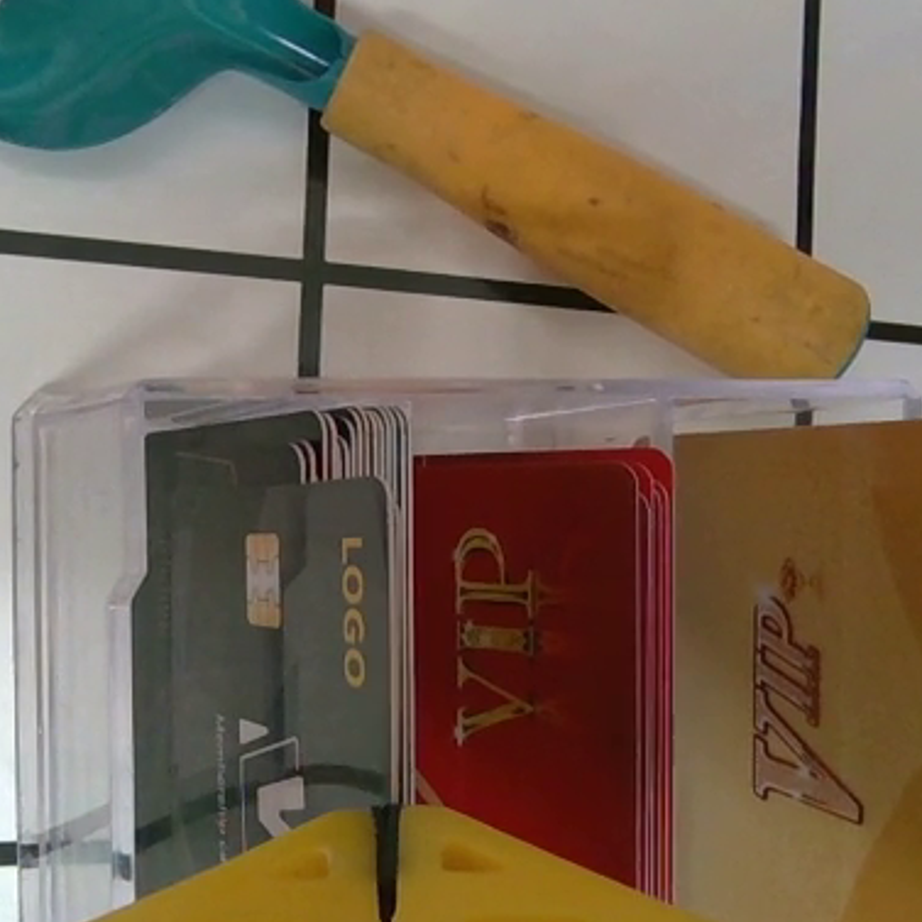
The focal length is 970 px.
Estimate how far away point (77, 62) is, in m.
0.151
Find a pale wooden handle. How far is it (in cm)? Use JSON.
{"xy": [607, 223], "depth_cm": 15.9}
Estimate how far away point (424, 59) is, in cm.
15.5
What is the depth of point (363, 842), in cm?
8.2
